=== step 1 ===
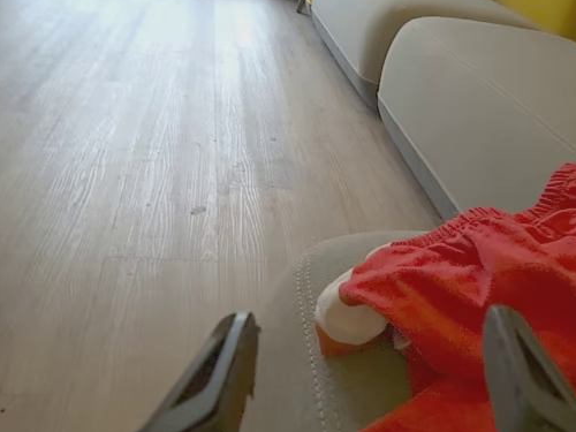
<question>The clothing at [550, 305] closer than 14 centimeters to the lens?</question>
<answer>no</answer>
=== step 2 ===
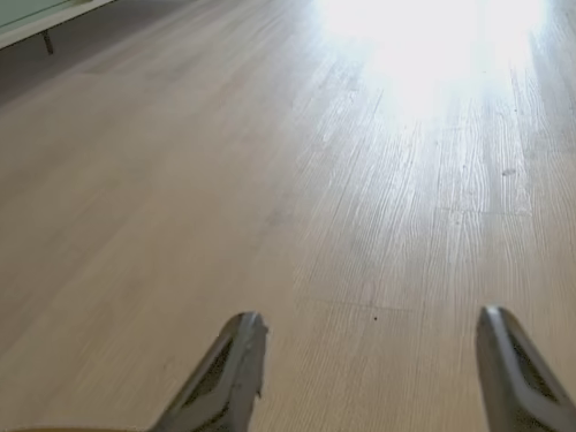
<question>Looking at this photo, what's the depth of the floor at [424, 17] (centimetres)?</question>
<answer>approx. 226 centimeters</answer>
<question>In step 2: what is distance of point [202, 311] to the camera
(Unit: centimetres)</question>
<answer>approx. 86 centimeters</answer>
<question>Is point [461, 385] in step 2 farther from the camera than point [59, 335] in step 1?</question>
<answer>no</answer>
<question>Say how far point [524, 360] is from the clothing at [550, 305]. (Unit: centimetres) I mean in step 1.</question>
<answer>approx. 18 centimeters</answer>
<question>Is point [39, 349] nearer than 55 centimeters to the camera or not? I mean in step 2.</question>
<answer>no</answer>
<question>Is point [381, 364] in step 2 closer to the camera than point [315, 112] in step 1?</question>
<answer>yes</answer>
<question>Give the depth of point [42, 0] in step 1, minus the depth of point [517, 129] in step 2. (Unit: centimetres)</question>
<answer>112 centimeters</answer>
